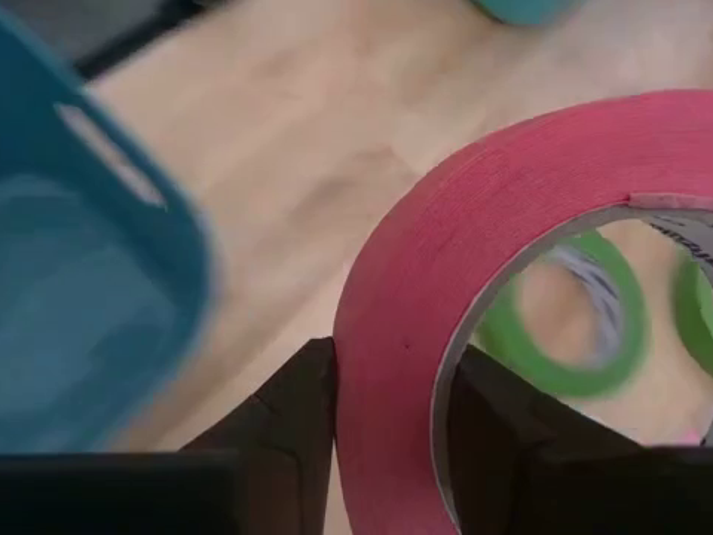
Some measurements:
Would you say the spot at pixel <119, 306> lies more than 40 cm from where the camera is?
[A] No
[B] Yes

[A]

Would you say the spot at pixel <618, 107> lies more than 20 cm from where the camera is?
[A] Yes
[B] No

[B]

Would you say the spot at pixel <351, 39> lies more than 70 cm from where the camera is?
[A] Yes
[B] No

[B]

Would you say the spot at pixel <516, 94> lies more than 20 cm from where the camera is?
[A] Yes
[B] No

[A]

Would you say the spot at pixel <180, 413> lies more than 10 cm from where the camera is?
[A] No
[B] Yes

[B]

Would you say the spot at pixel <14, 347> lies more than 10 cm from where the camera is?
[A] No
[B] Yes

[B]

What's the range from the camera to the spot at pixel <587, 204>?
[A] 13.1 cm
[B] 8.1 cm

[B]

Tell me how far it is between the spot at pixel <351, 39> and the spot at pixel <516, 94>.
[A] 23.9 cm
[B] 71.7 cm
[C] 41.4 cm
[D] 13.8 cm

[D]

